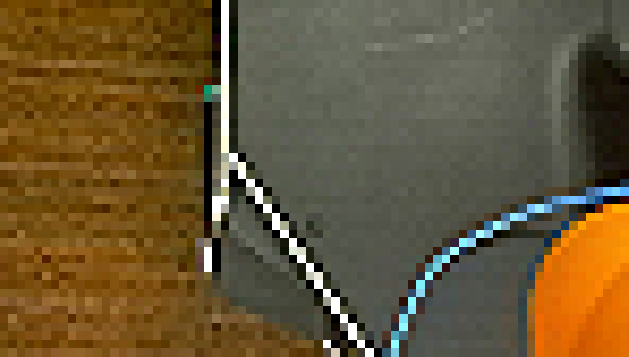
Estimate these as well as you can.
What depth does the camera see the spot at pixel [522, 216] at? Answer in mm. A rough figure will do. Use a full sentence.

The distance from the camera to the spot at pixel [522, 216] is 409 millimeters.

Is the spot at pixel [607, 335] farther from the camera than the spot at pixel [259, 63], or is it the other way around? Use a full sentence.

Comparing the spot at pixel [607, 335] with the spot at pixel [259, 63], the object at greater depth is the spot at pixel [259, 63].

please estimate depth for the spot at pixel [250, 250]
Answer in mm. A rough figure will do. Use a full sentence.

The camera is separated from the spot at pixel [250, 250] by 432 millimeters.

